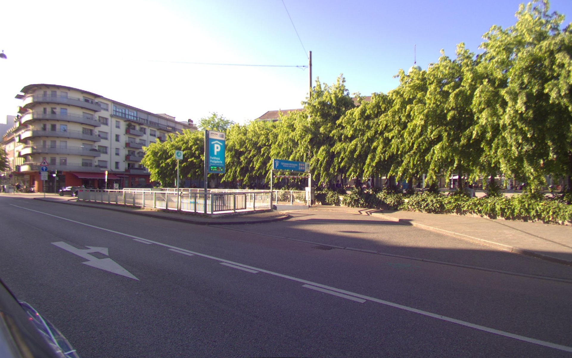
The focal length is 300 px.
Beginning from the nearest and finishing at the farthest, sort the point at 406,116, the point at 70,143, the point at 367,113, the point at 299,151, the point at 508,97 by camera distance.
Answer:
the point at 508,97
the point at 406,116
the point at 367,113
the point at 299,151
the point at 70,143

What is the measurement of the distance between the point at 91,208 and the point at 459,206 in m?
22.4

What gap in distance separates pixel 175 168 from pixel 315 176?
2003 centimetres

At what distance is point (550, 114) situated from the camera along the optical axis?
34.1ft

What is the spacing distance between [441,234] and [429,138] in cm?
556

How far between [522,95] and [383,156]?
21.3 ft

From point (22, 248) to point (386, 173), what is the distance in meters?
15.1

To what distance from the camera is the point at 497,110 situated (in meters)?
10.9

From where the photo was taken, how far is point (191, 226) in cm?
1195

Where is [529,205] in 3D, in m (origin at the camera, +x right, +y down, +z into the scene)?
(9.31, 1.02, 11.16)

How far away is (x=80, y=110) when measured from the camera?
2140 inches

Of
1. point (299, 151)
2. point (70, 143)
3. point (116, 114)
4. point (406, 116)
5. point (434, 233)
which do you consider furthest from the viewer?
point (116, 114)

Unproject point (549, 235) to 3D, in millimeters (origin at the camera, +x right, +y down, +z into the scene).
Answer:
(7702, 1611, 8550)

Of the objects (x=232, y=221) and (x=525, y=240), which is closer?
(x=525, y=240)

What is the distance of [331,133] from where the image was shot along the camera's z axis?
1908 cm

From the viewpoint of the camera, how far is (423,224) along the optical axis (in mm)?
10888

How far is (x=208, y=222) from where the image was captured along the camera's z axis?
1234 centimetres

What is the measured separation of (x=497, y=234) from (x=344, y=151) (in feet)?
32.5

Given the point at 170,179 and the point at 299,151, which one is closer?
the point at 299,151

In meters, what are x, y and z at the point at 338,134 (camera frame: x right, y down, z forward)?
(3.49, -2.60, 18.24)

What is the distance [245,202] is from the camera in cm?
1492

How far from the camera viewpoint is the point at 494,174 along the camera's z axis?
12.0 m

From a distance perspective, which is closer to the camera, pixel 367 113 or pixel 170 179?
pixel 367 113
